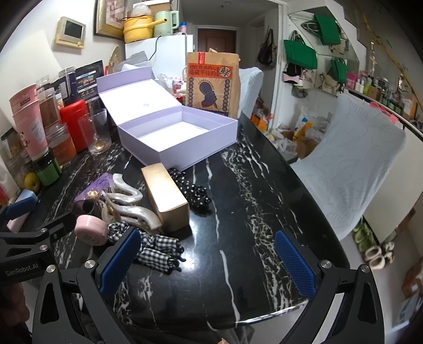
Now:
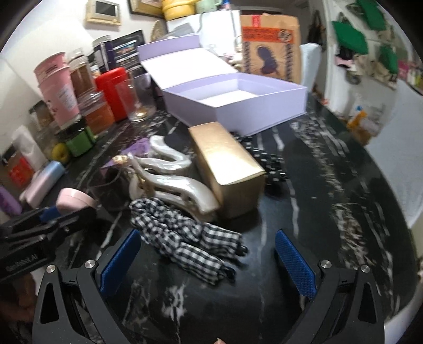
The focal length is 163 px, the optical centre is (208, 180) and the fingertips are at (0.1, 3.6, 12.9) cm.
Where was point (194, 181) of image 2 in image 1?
[145, 209]
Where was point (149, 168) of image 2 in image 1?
[115, 201]
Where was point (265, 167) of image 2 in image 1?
[193, 195]
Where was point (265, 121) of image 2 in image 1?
[201, 154]
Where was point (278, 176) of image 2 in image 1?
[204, 201]
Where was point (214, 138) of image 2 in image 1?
[157, 178]
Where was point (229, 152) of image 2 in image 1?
[167, 188]
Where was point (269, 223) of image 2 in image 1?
[199, 232]
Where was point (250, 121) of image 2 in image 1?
[187, 157]
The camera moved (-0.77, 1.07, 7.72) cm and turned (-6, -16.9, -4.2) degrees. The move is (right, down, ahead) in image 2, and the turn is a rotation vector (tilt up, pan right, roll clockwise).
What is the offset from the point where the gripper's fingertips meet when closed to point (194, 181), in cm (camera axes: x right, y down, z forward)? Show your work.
Same point in image 1: (145, 209)
Lens distortion: small
With the camera's turn undone = (145, 209) rotated by (6, 16.9, 4.2) degrees = (195, 188)
Parallax in y = 188 - 181 = 7 px, too small to triangulate
Estimated depth: about 13.4 cm
Right of the camera = (x - centre x) * depth / focal length = (194 - 208) * 13.4 / 163 = -1.2 cm
Down from the camera = (y - centre y) * depth / focal length = (181 - 180) * 13.4 / 163 = 0.1 cm
From the fingertips = (right, down, depth) - fingertips = (-1.2, 0.1, 13.4) - (0.1, 3.6, 12.9) = (-1.3, -3.5, 0.5) cm
Is that point where the fingertips would close? no
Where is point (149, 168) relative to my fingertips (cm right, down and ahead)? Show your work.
Same point in image 1: (115, 201)
Lens distortion: too large to triangulate
Estimated depth: about 15.1 cm
Right of the camera: about -5.7 cm
Down from the camera: about -1.1 cm
From the fingertips = (right, down, depth) - fingertips = (-5.7, -1.1, 15.1) - (0.1, 3.6, 12.9) = (-5.8, -4.7, 2.2) cm
Is that point where the fingertips would close? no
